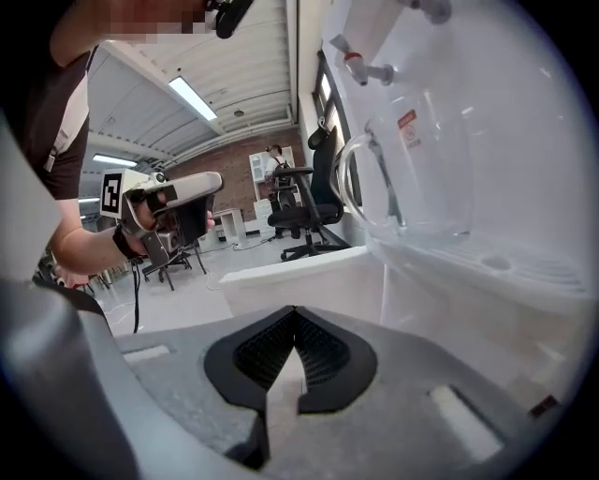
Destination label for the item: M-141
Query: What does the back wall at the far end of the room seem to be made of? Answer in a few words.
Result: Reddish-brown brick
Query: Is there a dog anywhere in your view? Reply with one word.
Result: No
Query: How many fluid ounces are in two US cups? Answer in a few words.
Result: 16 fluid ounces
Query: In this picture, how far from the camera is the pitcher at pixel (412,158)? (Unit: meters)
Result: 0.12 metres from the camera.
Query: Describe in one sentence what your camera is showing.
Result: A gripper with dark ridged fingers is near a clear pitcher under a tap, while a person holds a handheld device with a square marker in an office-like room.
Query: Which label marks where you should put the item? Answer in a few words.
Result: M-141
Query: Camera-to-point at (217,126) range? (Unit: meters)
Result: Maybe 2.47 metres.
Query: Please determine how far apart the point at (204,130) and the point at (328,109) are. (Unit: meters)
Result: ~2.95 metres
